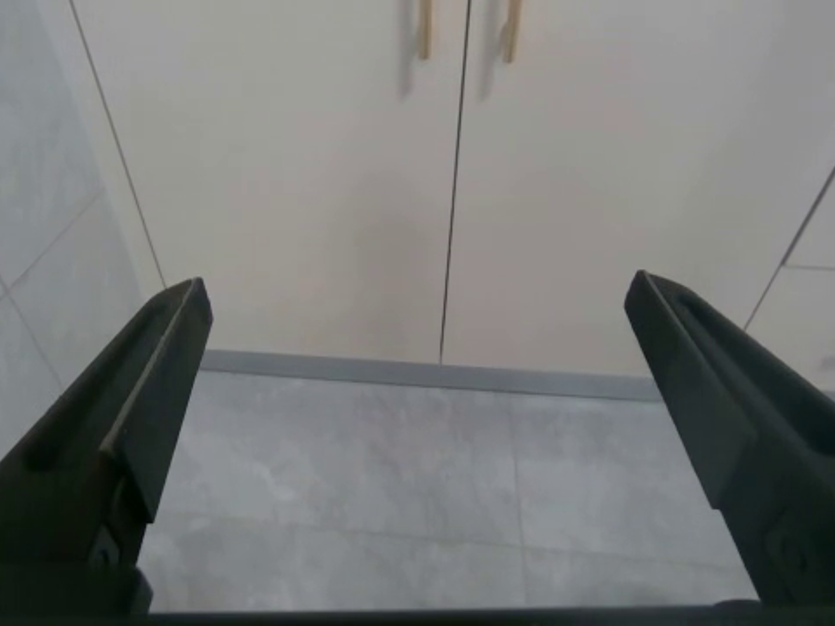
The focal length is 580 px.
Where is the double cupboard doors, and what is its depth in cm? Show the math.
Pixel: (329, 192)
Endpoints: (134, 187), (820, 187)
Span in the image = 820 − 134 = 686 px
True span ≈ 79.8 cm
Depth = focal length × true span / span in the image = 580 × 79.8 / 686 = 67.5 cm
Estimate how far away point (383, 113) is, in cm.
62.4
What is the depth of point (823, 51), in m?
0.539
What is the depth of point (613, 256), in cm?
72.1
